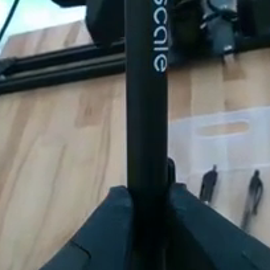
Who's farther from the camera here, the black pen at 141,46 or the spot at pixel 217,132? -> spot at pixel 217,132
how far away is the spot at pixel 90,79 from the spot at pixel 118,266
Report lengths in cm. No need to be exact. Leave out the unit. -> 66
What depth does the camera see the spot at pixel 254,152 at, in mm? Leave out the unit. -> 520
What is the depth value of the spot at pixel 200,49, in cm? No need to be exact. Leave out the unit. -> 65
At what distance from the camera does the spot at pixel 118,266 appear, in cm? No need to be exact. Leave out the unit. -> 7
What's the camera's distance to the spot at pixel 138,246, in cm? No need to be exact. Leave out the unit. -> 10
